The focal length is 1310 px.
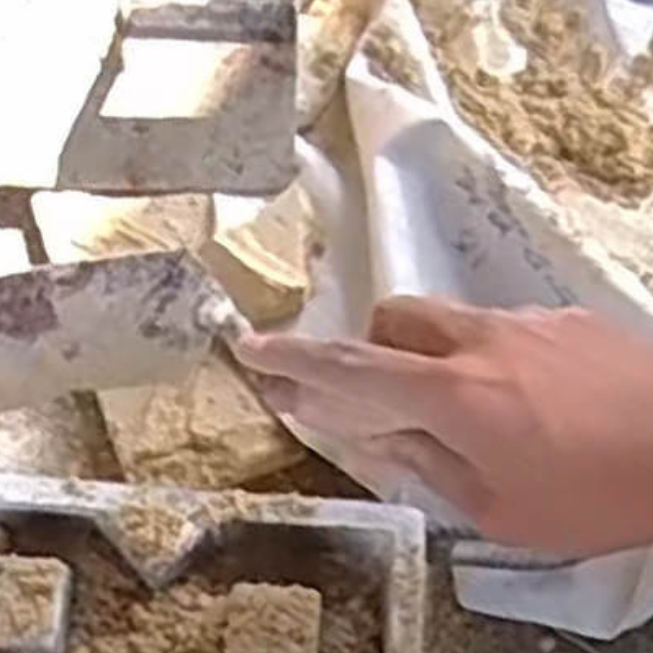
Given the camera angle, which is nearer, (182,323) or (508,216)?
(182,323)

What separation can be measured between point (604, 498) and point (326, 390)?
10.3 centimetres

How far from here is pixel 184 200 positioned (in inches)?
29.87

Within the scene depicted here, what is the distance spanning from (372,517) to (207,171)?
10.60 inches

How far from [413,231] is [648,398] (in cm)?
29.6

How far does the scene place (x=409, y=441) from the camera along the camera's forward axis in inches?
18.72

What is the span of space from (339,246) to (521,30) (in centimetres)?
20.3

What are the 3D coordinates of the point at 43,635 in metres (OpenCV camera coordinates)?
(-0.121, 0.133, 0.545)

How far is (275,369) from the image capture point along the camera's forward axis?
48.2cm

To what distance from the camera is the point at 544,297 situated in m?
0.70

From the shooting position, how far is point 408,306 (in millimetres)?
486

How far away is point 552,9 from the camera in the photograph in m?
0.85

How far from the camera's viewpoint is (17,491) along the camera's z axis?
1.866ft

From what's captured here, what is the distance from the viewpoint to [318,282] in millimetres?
737

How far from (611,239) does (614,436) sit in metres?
0.38

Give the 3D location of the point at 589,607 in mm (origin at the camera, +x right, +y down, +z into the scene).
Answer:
(127, 136, 637)

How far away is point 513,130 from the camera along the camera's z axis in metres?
0.80

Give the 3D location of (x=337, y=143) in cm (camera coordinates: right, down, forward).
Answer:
(0.5, -10.7, 80.1)

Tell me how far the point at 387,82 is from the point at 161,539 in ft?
1.05
